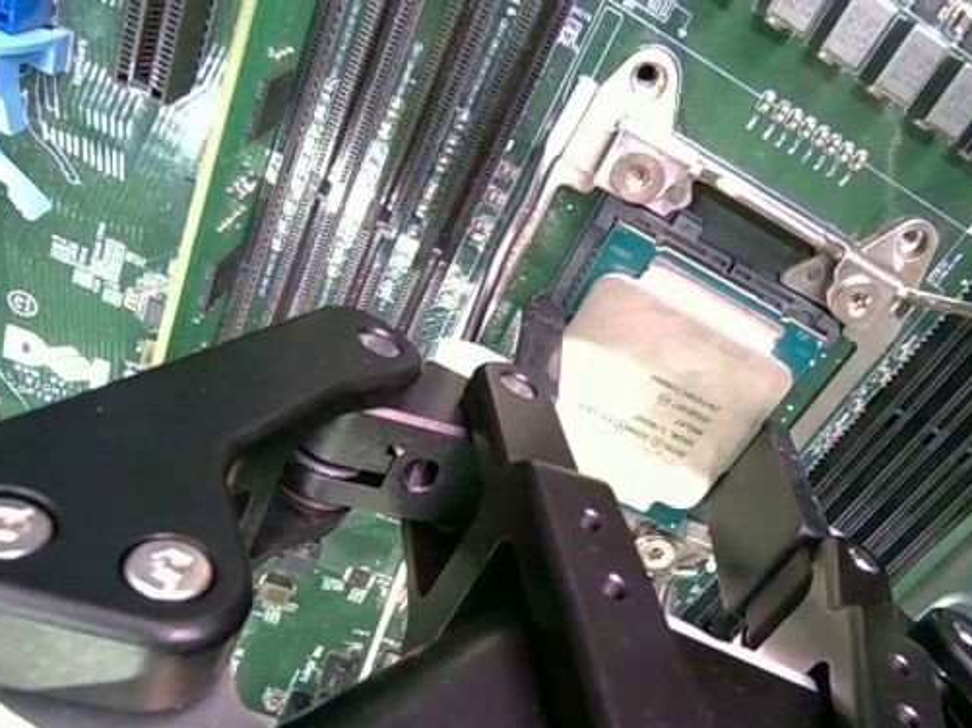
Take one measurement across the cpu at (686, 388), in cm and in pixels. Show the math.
True span: about 4.3 cm
Opposite edges: (565, 328), (761, 426)
Span in pixels = sqrt((761 - 565)^2 + (426 - 328)^2) = 219 px
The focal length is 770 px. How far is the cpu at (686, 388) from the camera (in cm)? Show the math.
Distance from the camera = focal length * true span / span in pixels = 770 * 4.3 / 219 = 15.1 cm
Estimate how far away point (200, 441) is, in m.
0.075
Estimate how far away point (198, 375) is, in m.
0.083
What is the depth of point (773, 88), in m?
0.122
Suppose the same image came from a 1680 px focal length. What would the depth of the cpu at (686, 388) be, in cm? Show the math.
Distance from the camera = focal length * true span / span in pixels = 1680 * 4.3 / 219 = 33.0 cm
